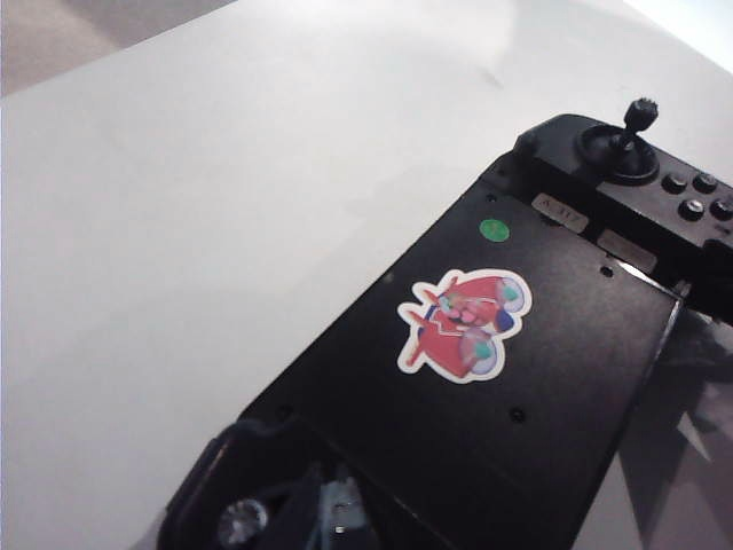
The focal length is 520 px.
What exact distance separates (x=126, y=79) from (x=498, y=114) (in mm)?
168

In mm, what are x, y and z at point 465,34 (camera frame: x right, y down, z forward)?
(49, -133, 287)

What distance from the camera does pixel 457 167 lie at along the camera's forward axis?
0.232m

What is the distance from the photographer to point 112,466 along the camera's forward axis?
0.457 ft

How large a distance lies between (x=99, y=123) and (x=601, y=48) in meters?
0.279

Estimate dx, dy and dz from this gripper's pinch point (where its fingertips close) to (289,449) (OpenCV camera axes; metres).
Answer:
(-0.010, 0.001, 0.022)

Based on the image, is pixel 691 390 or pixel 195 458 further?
pixel 691 390

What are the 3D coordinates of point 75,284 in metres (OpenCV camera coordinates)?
(-0.094, 0.003, 0.162)

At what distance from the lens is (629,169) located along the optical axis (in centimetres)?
19.0

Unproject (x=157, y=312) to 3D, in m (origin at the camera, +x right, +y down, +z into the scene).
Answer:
(-0.069, 0.011, 0.164)

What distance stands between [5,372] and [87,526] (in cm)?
4.9

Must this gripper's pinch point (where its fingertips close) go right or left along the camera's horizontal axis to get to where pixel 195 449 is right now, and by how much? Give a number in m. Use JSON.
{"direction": "left", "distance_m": 0.042}

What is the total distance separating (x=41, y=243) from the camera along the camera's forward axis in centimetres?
16.7

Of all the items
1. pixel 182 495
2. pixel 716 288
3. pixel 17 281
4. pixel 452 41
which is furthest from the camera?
pixel 452 41

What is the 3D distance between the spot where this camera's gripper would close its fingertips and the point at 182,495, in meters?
0.035

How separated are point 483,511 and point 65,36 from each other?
238mm

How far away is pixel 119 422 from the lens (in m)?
0.145

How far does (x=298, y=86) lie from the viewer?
233mm

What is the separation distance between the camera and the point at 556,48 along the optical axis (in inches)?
11.90

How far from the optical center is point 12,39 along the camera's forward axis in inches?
8.22

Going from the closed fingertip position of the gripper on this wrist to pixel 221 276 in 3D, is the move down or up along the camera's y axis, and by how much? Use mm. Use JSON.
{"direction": "up", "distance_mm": 38}

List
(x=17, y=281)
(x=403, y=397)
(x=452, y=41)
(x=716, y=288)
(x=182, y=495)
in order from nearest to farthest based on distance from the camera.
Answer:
(x=182, y=495), (x=403, y=397), (x=17, y=281), (x=716, y=288), (x=452, y=41)

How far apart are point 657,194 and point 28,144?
22.4cm

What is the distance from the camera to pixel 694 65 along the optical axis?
13.10 inches

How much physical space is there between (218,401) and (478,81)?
0.203 meters

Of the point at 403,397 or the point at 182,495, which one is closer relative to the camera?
the point at 182,495
